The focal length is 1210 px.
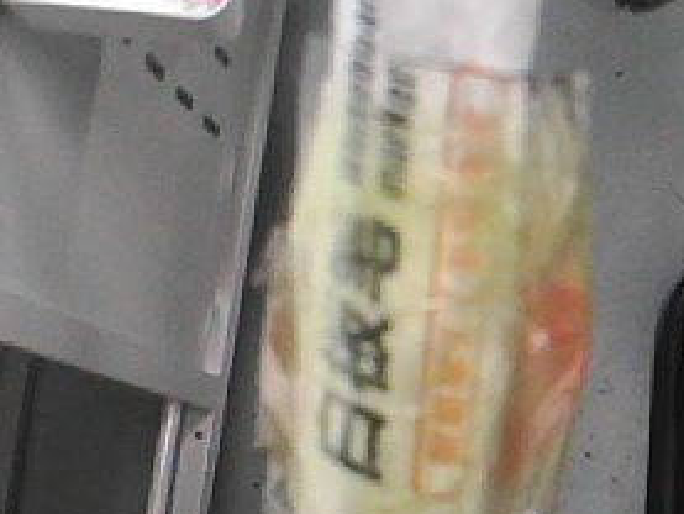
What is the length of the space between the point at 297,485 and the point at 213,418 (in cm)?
57.1

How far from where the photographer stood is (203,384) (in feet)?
2.10

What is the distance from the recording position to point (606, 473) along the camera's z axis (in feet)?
3.21

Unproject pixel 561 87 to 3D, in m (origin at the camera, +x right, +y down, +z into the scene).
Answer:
(0.017, -0.013, 0.094)

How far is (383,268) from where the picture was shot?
8.9 centimetres

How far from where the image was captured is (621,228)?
40.59 inches

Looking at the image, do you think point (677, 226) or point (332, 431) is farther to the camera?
point (677, 226)

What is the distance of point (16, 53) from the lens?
0.44 m

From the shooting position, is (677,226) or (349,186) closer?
(349,186)

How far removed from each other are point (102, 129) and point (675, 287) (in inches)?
24.05

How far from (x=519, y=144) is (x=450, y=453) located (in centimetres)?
2.4

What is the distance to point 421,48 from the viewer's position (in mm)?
86

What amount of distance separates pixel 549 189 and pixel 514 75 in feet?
0.04

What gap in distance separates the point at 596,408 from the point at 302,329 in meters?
0.93

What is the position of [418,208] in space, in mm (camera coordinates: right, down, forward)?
(6, -3, 88)

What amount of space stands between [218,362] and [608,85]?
1.757 feet

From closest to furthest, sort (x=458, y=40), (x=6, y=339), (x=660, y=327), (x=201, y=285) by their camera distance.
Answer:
1. (x=458, y=40)
2. (x=6, y=339)
3. (x=201, y=285)
4. (x=660, y=327)

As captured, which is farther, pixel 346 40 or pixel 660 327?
pixel 660 327

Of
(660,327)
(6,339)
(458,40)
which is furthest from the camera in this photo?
(660,327)

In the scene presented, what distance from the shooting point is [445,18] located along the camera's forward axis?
0.09m

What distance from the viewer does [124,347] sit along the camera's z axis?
533 millimetres

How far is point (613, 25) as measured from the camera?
1.07 meters

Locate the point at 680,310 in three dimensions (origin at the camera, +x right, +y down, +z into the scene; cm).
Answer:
(26.1, 4.1, 93.1)
